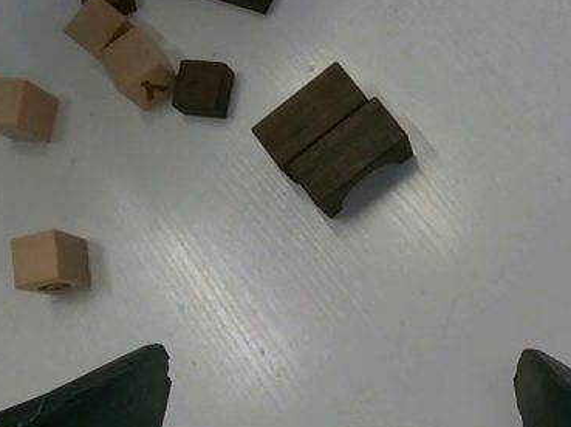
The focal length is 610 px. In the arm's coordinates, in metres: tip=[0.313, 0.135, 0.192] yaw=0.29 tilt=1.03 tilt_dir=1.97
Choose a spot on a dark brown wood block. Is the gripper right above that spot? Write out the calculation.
Dark brown wood block: pixel (293, 127)
Where the gripper would land: (419, 369)
Offset right in the picture ≈ -0.062 m
Offset up in the picture ≈ 0.128 m
Picture right, in the arm's axes = (cos(yaw), sin(yaw)) = (cos(0.29), sin(0.29)) = (0.958, 0.286)
Picture up, in the arm's axes = (-sin(yaw), cos(yaw)) = (-0.286, 0.958)
Move = offset right × picture right + offset up × picture up = -0.062 × (0.958, 0.286) + 0.128 × (-0.286, 0.958) = (-0.096, 0.105) m
Target = tip + move = (0.313, 0.135) + (-0.096, 0.105) = (0.217, 0.240) m
Distance to move = √((-0.096)² + 0.105²) = 0.142 m
Lined up (within 0.02 m)? 0.142 ≥ 0.02, so no
